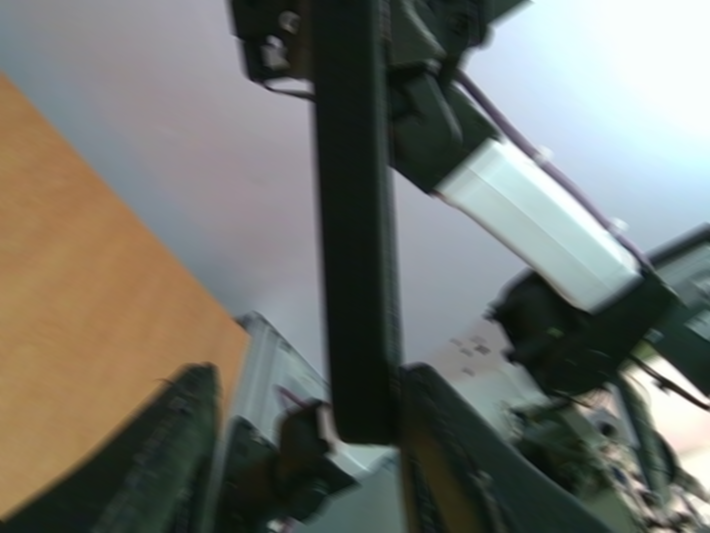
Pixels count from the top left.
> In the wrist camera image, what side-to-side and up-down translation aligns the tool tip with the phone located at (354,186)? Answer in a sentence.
Translate 0.3 in right and 1.4 in up.
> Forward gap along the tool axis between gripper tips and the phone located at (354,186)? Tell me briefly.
0.6 in or so.
